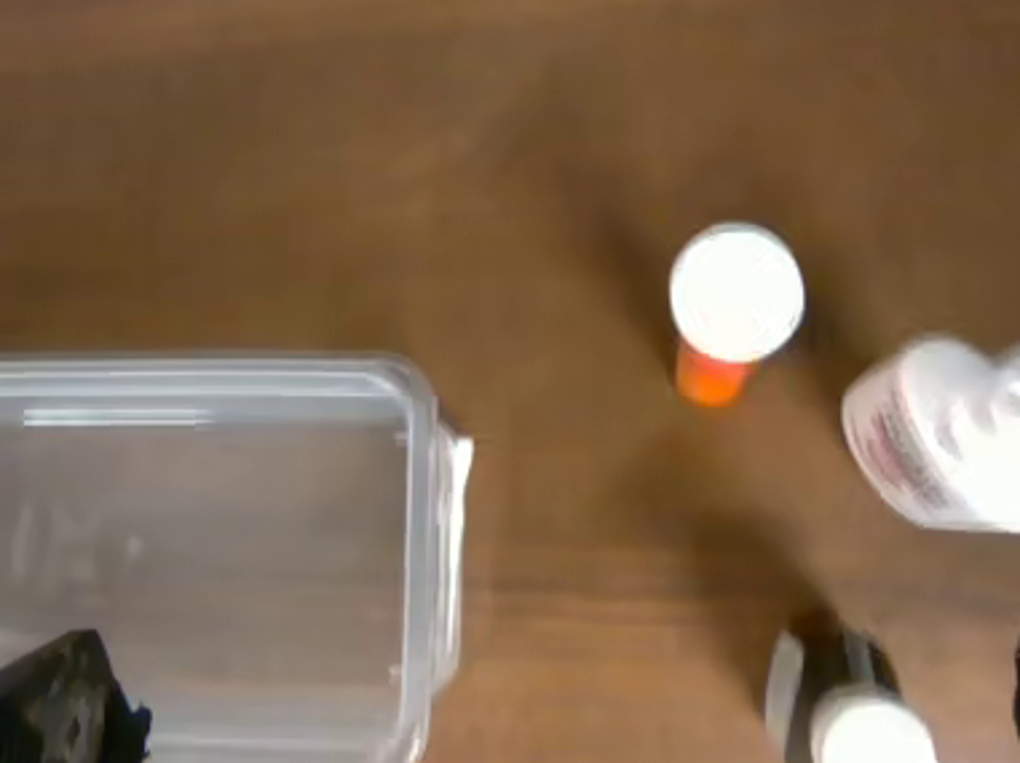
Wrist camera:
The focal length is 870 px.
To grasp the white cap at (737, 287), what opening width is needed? About 0.034 m
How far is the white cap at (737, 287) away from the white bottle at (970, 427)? About 0.074 m
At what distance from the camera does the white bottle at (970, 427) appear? About 0.232 m
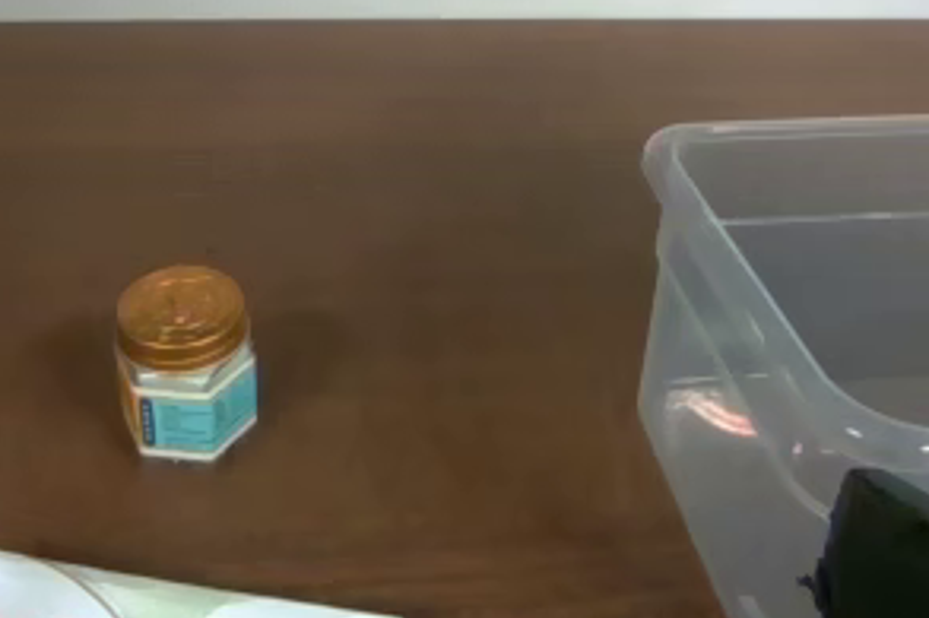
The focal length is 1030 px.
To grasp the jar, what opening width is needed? About 0.041 m
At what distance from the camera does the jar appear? About 0.309 m
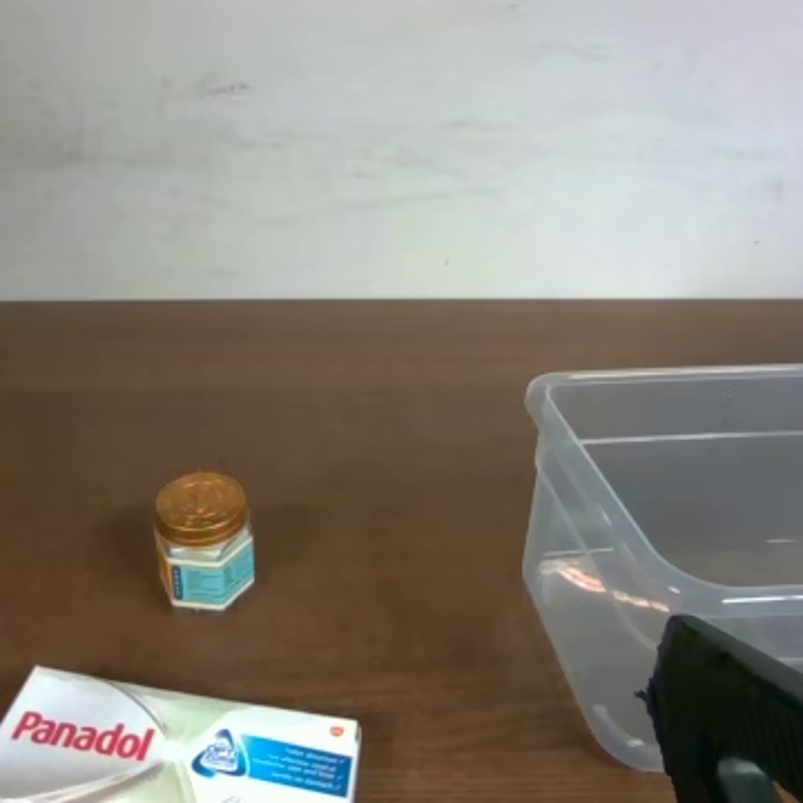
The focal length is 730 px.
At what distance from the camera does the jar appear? About 0.310 m
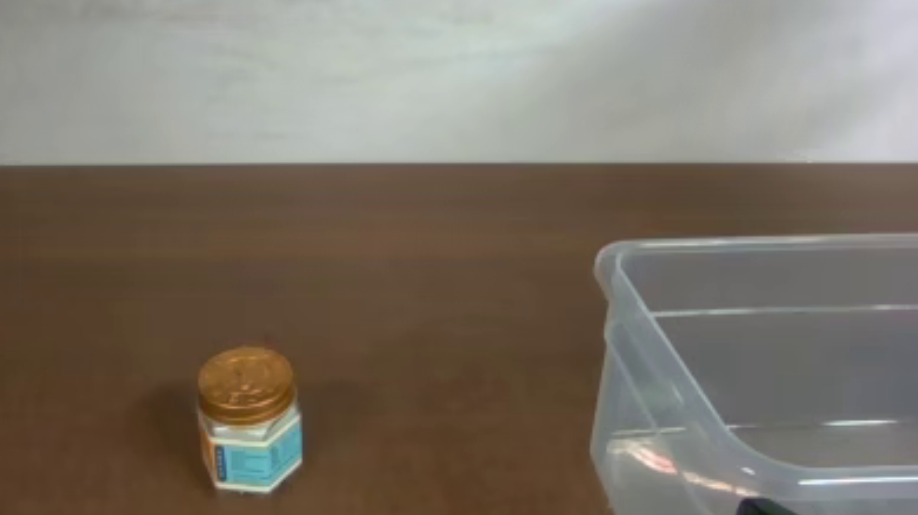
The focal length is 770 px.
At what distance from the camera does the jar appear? About 0.308 m
